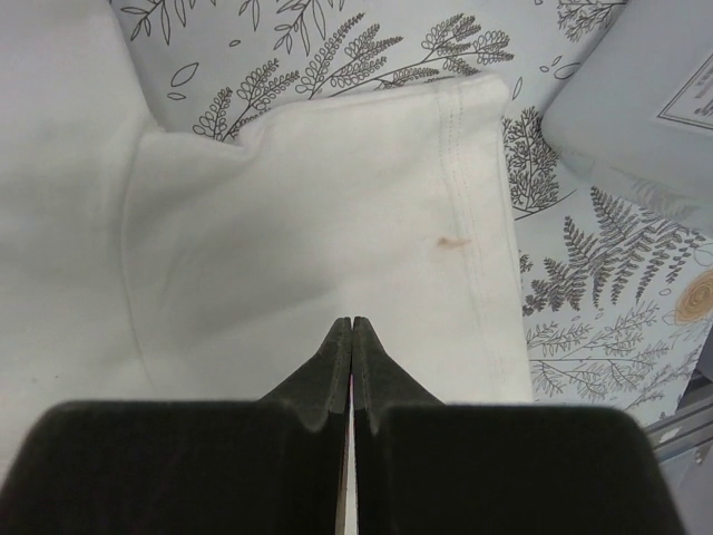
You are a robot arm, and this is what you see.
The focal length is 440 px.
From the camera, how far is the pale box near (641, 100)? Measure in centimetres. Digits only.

12.9

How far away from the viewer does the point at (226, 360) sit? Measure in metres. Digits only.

0.165

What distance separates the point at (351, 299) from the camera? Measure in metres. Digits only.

0.170

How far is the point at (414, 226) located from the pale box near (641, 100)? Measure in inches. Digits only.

3.1

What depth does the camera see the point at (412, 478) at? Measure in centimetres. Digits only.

3.0

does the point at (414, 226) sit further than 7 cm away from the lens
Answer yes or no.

yes

